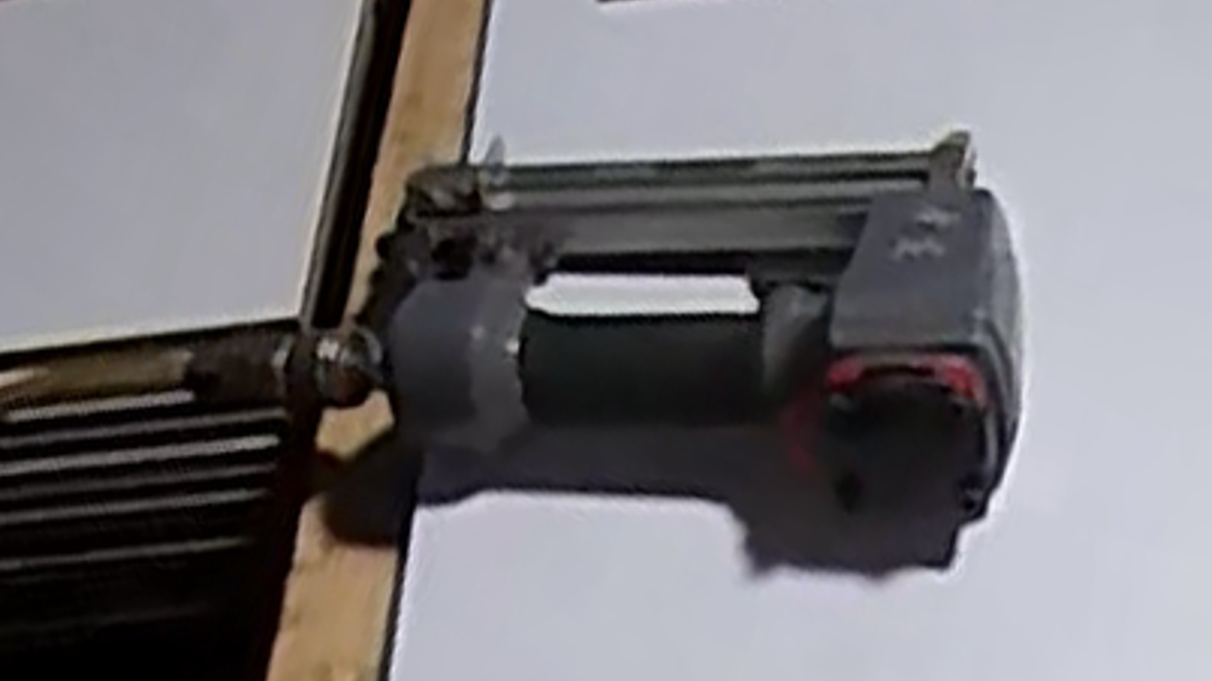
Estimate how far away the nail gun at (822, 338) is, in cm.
72.0
